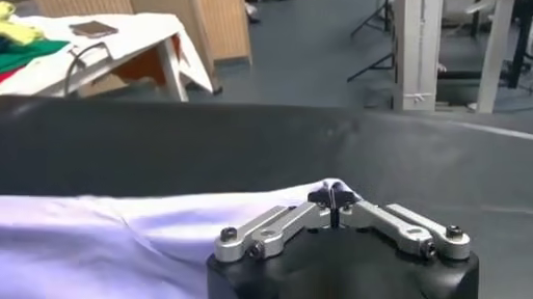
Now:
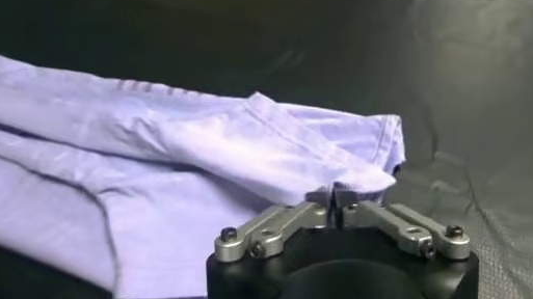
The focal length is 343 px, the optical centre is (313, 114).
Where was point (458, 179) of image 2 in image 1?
out of view
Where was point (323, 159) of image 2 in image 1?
out of view
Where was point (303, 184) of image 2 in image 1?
out of view
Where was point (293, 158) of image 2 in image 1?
out of view
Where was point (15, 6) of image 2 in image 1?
out of view
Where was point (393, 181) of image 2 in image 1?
out of view
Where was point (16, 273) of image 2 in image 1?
out of view
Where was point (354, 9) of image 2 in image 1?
[276, 163]
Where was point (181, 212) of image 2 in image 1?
out of view
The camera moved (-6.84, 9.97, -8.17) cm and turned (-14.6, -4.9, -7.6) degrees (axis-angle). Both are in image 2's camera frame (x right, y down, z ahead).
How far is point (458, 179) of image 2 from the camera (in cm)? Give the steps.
In image 1: out of view, so can't triangulate
Estimated depth ≈ 28.5 cm
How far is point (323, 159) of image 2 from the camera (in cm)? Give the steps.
In image 1: out of view, so can't triangulate
Estimated depth ≈ 27.2 cm
